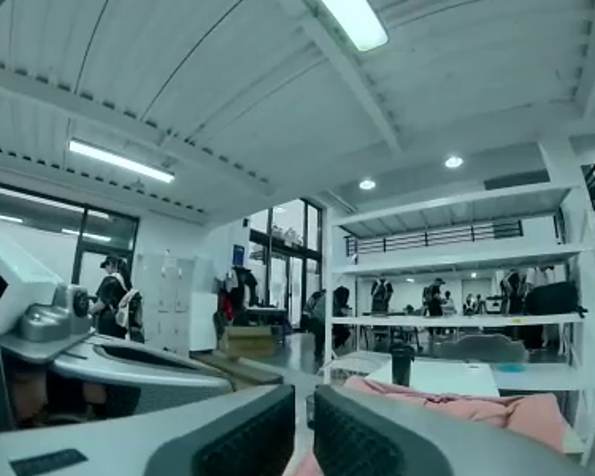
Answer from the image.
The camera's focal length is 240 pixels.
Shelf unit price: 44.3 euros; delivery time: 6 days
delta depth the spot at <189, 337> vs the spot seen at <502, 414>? about 3.39 meters
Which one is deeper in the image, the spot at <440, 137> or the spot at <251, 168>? the spot at <251, 168>
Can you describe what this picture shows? It shows a large indoor workspace with a corrugated ceiling, white shelves, pink cloth and several people in the background, seen from between two dark gripper fingers.
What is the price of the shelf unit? The shelf unit costs 44.3 euros.
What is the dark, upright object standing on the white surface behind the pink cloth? A dark cup or tumbler
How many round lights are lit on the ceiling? Two
